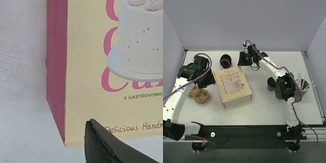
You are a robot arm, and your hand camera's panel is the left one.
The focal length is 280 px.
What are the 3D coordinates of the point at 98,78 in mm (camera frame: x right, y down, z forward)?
(15, -2, 267)

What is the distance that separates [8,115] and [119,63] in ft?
0.604

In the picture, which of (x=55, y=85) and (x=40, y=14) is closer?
(x=55, y=85)

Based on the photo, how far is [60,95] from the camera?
276mm

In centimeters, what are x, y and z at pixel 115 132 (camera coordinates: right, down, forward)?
(3.5, 5.4, 30.0)

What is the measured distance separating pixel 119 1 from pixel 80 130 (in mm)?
127

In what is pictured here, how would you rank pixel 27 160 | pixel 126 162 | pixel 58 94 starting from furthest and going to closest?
pixel 27 160 → pixel 58 94 → pixel 126 162

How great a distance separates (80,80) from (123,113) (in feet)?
0.213

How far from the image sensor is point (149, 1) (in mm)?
256

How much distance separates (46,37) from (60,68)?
89 mm

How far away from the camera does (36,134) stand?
400 mm

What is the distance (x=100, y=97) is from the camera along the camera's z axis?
10.86 inches

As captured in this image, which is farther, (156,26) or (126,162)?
(156,26)

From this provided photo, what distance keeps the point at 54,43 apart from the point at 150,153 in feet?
0.927

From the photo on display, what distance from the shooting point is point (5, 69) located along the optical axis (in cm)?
35.0

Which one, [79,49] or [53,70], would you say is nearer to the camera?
[79,49]

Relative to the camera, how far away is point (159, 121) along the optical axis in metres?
0.313

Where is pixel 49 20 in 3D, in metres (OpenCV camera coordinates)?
(-0.038, -0.069, 0.319)

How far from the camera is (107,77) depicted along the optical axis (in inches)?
10.64

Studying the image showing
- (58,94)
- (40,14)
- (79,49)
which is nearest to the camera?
(79,49)

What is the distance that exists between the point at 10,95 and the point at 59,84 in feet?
0.372

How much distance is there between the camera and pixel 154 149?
0.474 m

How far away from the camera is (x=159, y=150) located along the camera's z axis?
47.9 cm
